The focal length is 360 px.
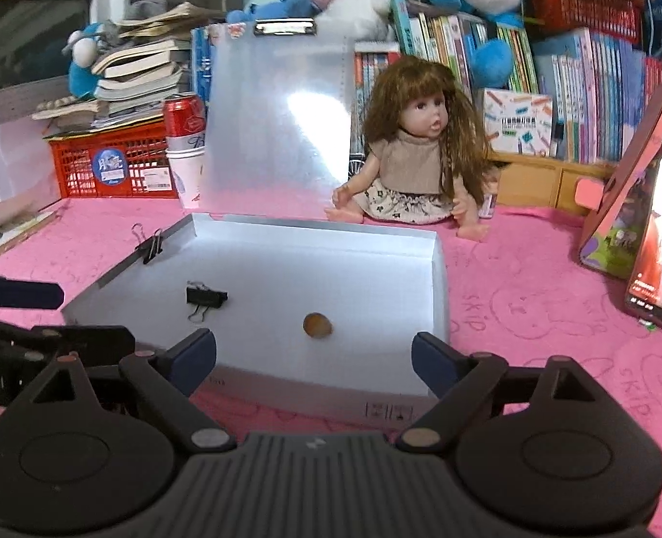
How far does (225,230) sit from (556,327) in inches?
14.97

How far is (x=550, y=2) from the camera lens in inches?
15.95

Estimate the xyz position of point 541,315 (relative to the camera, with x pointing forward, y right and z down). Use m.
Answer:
(0.300, 0.199, 0.046)

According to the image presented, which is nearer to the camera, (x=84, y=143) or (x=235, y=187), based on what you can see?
(x=235, y=187)

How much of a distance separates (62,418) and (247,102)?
0.542 m

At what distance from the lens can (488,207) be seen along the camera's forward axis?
19.14 inches

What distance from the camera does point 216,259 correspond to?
1.277 feet

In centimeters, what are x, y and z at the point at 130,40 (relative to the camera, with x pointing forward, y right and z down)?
(55.1, -41.4, -46.8)

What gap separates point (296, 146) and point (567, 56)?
1.586ft

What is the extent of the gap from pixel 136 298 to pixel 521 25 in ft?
2.360

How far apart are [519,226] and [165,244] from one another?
1.563 ft

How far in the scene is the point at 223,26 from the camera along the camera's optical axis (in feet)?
1.548

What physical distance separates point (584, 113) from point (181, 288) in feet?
2.072

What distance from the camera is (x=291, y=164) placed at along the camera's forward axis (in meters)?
0.510

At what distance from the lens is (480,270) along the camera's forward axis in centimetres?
37.2

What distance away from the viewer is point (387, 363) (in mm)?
255

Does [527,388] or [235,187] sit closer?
[527,388]

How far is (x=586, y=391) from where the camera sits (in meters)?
0.068

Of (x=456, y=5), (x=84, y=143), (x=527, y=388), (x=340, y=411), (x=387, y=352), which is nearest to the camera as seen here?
(x=527, y=388)

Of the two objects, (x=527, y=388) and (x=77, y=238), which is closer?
(x=527, y=388)

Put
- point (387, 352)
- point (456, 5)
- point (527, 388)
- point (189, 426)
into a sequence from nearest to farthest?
point (189, 426)
point (527, 388)
point (387, 352)
point (456, 5)

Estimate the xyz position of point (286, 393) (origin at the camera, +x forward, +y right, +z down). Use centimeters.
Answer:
(20.9, -2.6, 7.6)

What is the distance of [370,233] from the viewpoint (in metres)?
0.392
